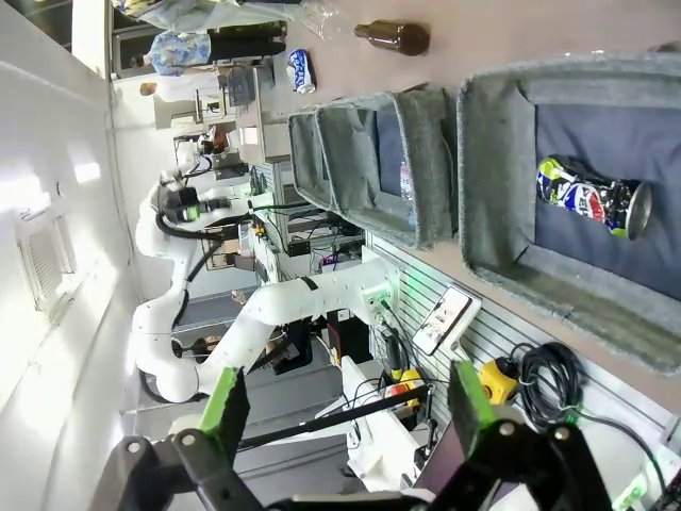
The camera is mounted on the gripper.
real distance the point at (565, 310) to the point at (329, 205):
61.1 cm
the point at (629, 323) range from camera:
27.3 cm
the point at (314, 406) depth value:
383.0 cm
